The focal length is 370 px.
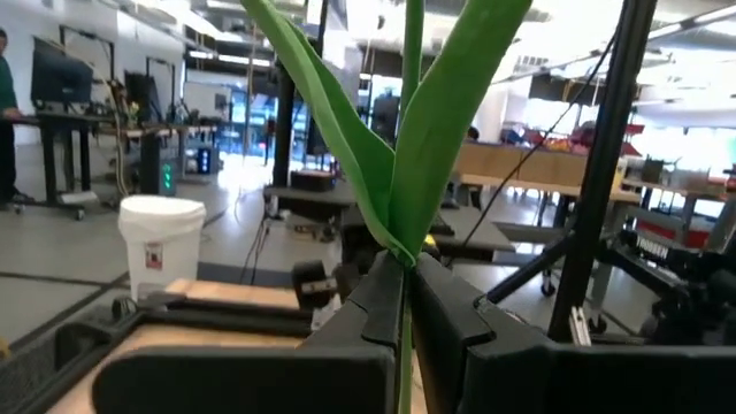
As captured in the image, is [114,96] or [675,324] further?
[114,96]

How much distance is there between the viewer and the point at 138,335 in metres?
0.586

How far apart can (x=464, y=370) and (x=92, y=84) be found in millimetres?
4874

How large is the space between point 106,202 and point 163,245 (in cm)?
242.4

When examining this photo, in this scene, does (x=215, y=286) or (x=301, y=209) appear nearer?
(x=215, y=286)

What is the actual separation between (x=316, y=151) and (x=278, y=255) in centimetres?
233.1

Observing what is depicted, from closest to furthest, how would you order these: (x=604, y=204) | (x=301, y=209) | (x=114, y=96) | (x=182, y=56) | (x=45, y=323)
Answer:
(x=604, y=204) < (x=301, y=209) < (x=45, y=323) < (x=114, y=96) < (x=182, y=56)

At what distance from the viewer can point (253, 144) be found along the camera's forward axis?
518.9 centimetres

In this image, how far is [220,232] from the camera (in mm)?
3639

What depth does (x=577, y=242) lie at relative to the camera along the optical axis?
2.050 feet

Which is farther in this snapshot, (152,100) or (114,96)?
(152,100)

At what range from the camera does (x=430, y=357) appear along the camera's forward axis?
0.082 m

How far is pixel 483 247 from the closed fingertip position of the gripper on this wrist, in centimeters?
106.5

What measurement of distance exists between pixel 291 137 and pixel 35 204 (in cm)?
409.7

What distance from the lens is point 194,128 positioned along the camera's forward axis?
4.785 meters

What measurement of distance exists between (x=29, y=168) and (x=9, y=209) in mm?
789

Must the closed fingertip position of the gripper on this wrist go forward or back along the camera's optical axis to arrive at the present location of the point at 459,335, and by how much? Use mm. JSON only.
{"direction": "back", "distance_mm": 47}

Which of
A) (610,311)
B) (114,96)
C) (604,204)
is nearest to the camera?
(604,204)

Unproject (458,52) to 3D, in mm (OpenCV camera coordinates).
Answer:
(21, -38, 89)

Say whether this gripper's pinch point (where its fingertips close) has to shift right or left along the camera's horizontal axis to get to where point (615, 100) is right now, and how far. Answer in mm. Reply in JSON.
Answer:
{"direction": "right", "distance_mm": 360}

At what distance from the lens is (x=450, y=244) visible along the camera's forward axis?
1127 mm

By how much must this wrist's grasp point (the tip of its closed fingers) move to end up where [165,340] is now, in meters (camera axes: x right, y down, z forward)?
(-0.335, 0.187, 0.473)

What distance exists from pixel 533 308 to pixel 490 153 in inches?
49.76

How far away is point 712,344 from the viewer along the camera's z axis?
66.8 cm

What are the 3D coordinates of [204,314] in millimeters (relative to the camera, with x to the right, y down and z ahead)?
(-291, 182, 646)

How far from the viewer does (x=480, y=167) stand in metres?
2.272

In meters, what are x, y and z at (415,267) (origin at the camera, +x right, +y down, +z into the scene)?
(0.011, 0.014, 0.095)
